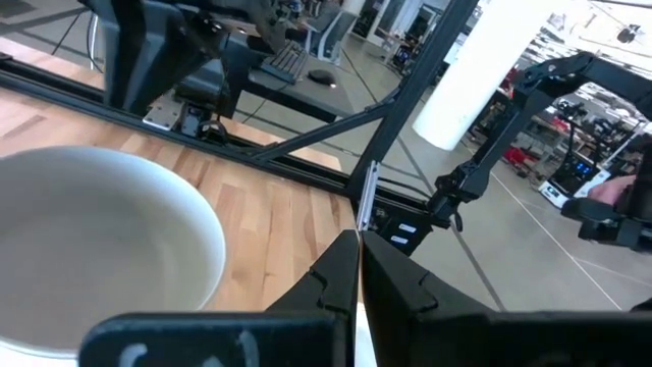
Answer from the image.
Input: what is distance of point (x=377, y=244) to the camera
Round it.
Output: 9 cm
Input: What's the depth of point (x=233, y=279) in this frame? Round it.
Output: 44 cm
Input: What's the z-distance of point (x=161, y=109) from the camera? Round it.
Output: 64 cm
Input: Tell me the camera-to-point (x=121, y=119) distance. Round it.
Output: 59 cm
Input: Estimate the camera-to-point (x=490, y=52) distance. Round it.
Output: 346 cm
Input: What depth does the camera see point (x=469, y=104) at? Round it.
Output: 378 cm
